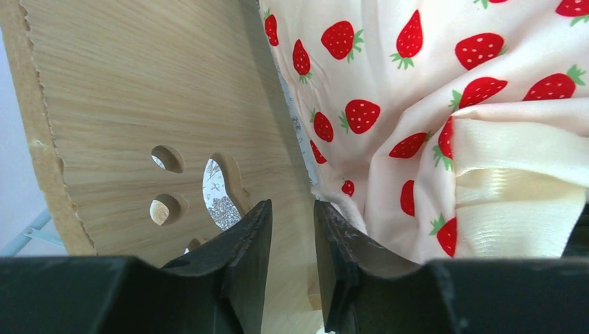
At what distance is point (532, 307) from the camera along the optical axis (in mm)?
30

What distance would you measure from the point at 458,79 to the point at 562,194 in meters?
0.06

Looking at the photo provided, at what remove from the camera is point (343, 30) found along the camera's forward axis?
0.14m

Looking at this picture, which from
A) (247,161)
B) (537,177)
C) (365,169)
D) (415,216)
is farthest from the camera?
(247,161)

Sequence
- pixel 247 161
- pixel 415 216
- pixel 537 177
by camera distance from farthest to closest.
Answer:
1. pixel 247 161
2. pixel 415 216
3. pixel 537 177

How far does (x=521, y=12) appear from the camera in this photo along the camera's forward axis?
0.359 feet

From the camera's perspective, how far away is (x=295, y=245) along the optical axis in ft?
0.68

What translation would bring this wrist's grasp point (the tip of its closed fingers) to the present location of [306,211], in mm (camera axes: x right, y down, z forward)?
(11, 15, 91)

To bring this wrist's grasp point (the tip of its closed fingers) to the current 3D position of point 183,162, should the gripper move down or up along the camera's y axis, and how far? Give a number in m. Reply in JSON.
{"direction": "up", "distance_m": 0.022}

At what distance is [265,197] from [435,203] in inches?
4.03

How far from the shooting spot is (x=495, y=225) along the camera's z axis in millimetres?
111

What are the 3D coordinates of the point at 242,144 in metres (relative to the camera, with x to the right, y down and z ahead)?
(-0.033, -0.016, 0.183)

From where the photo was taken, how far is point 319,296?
211 mm

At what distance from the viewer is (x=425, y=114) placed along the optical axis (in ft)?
0.41

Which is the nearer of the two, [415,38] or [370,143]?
[415,38]

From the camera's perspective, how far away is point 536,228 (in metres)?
0.11

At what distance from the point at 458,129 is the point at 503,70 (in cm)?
2.7

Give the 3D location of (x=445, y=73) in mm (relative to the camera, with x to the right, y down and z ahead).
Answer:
(64, -41, 126)

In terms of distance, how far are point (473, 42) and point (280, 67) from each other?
10.1 cm

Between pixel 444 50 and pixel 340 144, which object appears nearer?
pixel 444 50

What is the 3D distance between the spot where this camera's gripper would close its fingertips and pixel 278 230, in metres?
0.05

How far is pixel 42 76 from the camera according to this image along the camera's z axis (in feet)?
0.30

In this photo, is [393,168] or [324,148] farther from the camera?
[324,148]

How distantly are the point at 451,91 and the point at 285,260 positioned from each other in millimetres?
132

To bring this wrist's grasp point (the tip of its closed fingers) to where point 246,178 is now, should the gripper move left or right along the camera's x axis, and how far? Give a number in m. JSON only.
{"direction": "left", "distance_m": 0.027}

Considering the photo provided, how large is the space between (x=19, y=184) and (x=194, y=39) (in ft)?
1.40

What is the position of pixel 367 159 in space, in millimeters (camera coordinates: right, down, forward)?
(36, -5, 150)
